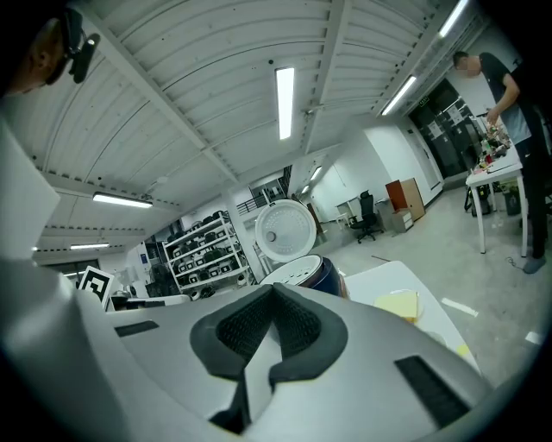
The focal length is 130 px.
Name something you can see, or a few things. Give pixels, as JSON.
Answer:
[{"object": "cooker", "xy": [306, 275]}]

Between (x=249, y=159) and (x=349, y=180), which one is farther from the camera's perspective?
(x=349, y=180)

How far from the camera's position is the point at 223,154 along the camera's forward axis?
2373mm

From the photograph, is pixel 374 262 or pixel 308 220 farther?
pixel 374 262

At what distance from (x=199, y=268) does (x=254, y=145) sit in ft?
10.360

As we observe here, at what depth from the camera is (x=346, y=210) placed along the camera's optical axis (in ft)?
12.972

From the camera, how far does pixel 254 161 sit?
3.121m

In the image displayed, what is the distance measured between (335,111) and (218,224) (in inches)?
147.13

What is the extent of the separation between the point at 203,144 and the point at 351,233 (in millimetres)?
3924

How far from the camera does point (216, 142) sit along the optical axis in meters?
1.865

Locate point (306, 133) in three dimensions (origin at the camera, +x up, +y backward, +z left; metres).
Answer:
(1.971, -2.618, -0.756)

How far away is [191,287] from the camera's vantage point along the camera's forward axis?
2827 mm

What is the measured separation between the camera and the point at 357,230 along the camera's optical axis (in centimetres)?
313.6

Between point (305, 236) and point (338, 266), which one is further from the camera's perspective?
point (338, 266)

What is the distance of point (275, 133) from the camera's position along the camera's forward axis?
7.853 ft

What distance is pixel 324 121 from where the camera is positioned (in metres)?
2.394

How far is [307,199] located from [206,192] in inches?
149.26

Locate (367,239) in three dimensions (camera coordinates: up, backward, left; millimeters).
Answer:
(-467, -2627, -2191)
